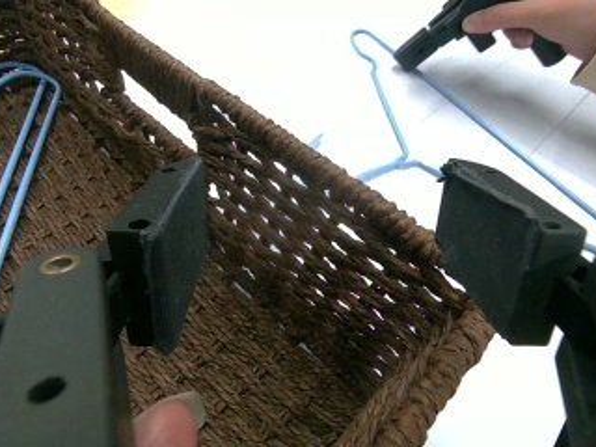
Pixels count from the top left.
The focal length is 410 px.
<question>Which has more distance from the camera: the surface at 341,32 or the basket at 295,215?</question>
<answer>the surface at 341,32</answer>
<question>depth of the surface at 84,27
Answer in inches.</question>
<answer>9.0 inches</answer>
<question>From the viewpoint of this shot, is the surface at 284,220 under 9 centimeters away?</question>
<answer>no</answer>
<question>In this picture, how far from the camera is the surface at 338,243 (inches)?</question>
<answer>6.5 inches</answer>
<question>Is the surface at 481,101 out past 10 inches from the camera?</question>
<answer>yes</answer>
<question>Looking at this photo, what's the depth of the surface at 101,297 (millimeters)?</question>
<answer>66 millimeters</answer>
